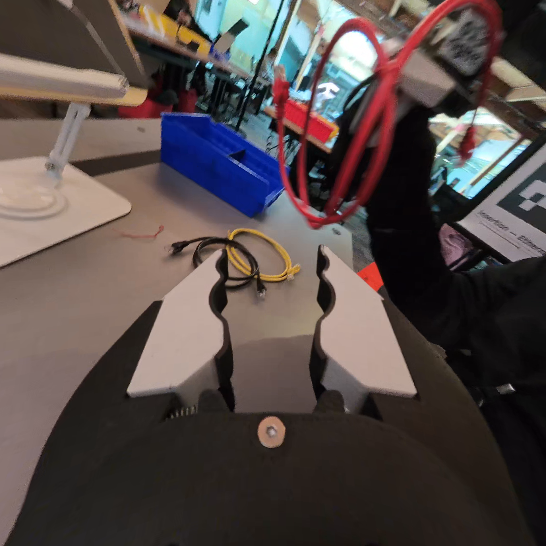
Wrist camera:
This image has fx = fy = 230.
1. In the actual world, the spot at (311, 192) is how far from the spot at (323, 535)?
3.228 m
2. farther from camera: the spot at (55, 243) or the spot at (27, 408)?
The spot at (55, 243)
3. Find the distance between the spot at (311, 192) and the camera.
3.027 m
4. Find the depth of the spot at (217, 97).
3.655 m
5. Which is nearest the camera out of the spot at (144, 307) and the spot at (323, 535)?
The spot at (323, 535)
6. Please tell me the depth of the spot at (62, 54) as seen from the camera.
0.241 m
